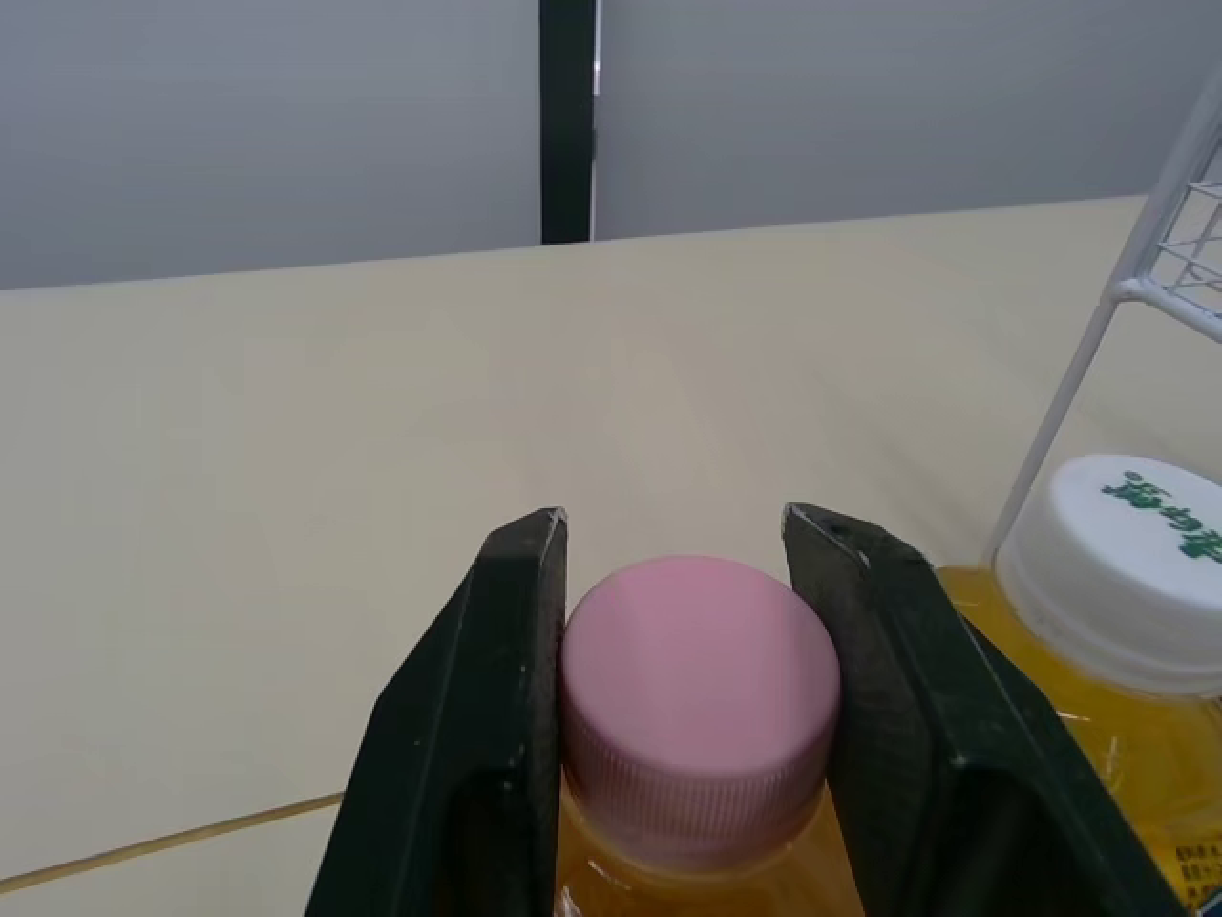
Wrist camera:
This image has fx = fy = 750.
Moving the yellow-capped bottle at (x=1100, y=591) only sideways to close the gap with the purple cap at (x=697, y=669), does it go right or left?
left
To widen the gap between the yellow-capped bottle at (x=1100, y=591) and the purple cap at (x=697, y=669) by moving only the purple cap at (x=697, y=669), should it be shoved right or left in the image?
left
